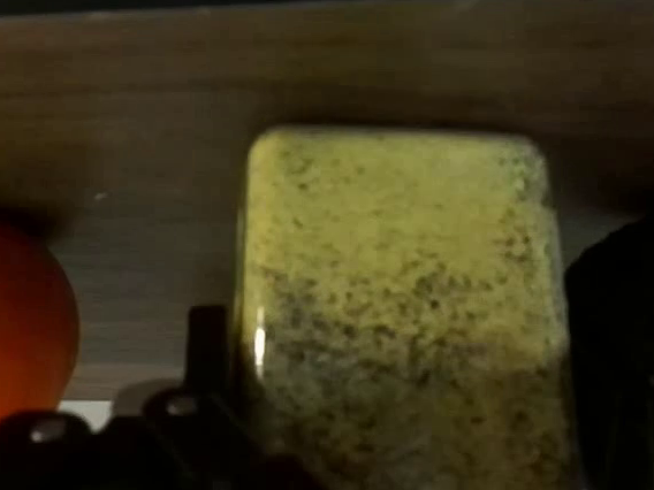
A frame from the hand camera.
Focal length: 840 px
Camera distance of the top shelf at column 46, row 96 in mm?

Looks like 150 millimeters.

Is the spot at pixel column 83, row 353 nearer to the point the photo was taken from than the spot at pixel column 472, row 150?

no

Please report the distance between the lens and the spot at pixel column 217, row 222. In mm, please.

Approximately 204 millimeters.

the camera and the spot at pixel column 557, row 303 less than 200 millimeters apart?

yes

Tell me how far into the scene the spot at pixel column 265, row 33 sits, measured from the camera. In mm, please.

That's 136 millimeters.

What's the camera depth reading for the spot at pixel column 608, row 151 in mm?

174 millimeters or so.

